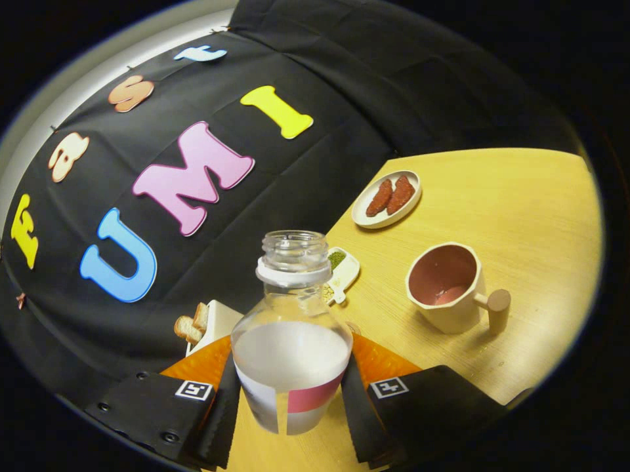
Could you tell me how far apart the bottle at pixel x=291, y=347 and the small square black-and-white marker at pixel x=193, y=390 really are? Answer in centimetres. ~4.8 centimetres
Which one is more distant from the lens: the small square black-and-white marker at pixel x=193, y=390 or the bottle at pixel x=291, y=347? the bottle
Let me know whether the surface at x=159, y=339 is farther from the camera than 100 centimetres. no
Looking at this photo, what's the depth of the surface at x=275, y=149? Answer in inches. ~26.8 inches
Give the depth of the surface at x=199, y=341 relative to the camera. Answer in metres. ~0.302 metres
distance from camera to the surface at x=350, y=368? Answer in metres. ~0.087 metres
